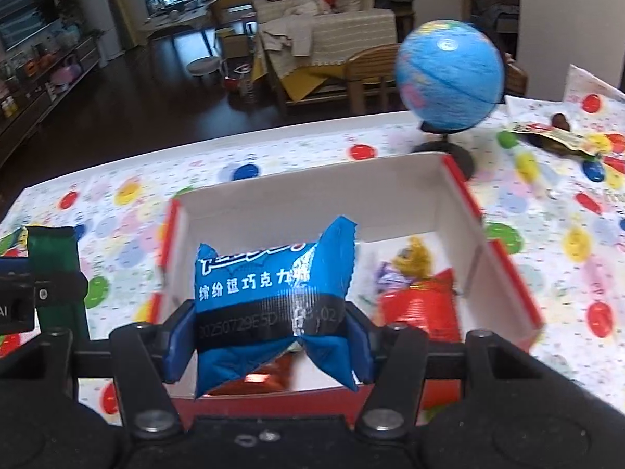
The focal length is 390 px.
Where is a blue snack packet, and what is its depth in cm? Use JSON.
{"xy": [257, 301], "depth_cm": 11.8}
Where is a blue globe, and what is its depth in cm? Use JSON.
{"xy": [448, 68], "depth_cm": 36.7}
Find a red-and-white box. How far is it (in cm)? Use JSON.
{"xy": [419, 193], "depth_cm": 38.6}
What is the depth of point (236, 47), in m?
2.91
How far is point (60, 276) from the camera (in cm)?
16.9
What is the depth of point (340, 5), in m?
1.89
